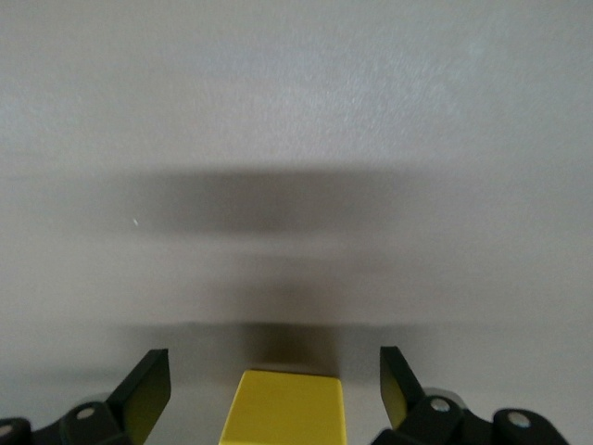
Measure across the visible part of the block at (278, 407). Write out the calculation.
Actual size ≈ 5.1 cm
Opposite edges: (230, 407), (344, 407)
Size in the image = 344 − 230 = 114 px
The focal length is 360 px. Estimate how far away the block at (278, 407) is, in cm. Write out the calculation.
Depth = focal length × actual size / size in the image = 360 × 5.1 / 114 = 16.1 cm
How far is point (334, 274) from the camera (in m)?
0.170
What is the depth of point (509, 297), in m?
0.168
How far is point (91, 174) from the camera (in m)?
0.166
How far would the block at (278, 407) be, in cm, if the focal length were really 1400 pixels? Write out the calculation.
Depth = focal length × actual size / size in the image = 1400 × 5.1 / 114 = 62.6 cm
